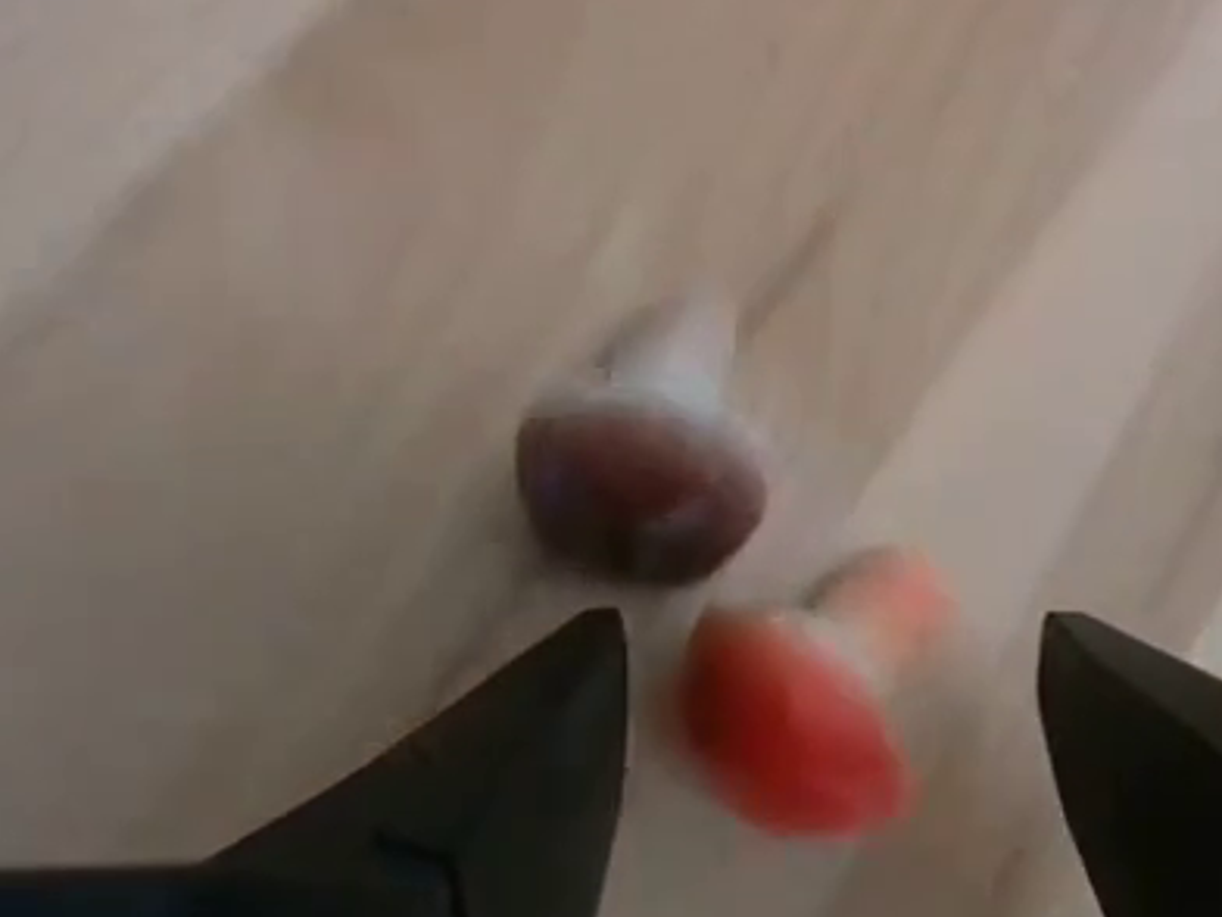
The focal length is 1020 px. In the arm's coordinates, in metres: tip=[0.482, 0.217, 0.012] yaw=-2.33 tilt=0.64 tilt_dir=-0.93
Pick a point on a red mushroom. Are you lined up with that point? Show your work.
Red mushroom: pixel (793, 669)
Going straight down, the gripper lands at: (843, 659)
Offset right in the image ≈ -0.009 m
Offset up in the image ≈ -0.003 m
Image right, in the arm's axes = (cos(yaw), sin(yaw)) = (cos(-2.33), sin(-2.33)) = (-0.688, -0.725)
Image up, in the arm's axes = (-sin(yaw), cos(yaw)) = (0.725, -0.688)
Move = offset right × image right + offset up × image up = -0.009 × (-0.688, -0.725) + (-0.003) × (0.725, -0.688) = (0.004, 0.009) m
Goal = tip + move = (0.482, 0.217) + (0.004, 0.009) = (0.486, 0.226) m
Distance to move = √(0.004² + 0.009²) = 0.010 m
Lined up (within 0.02 m)? 0.010 < 0.02, so yes
